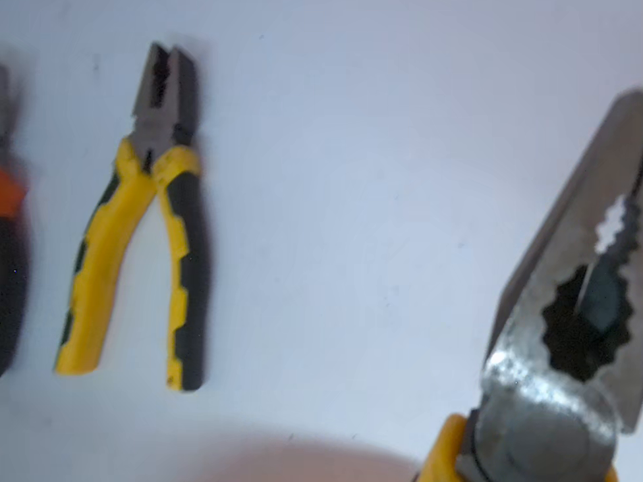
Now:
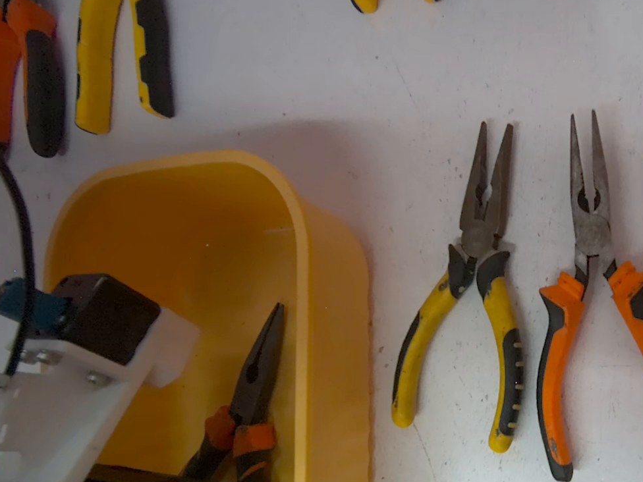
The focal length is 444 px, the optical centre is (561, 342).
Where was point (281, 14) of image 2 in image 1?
[368, 323]
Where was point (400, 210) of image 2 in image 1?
out of view
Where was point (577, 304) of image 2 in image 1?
out of view
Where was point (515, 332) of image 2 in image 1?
out of view
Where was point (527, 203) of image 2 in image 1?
out of view
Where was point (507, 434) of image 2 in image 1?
out of view
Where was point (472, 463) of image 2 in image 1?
out of view
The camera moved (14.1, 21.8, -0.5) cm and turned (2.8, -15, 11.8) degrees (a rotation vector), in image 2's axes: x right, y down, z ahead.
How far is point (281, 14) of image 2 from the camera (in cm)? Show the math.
Match in image 1: (368, 323)
Lens distortion: small, but non-square pixels can throw off triangulation
Estimated depth ~ 28.7 cm
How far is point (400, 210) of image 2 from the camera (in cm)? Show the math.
Match in image 1: out of view, so can't triangulate
Estimated depth ~ 26.1 cm
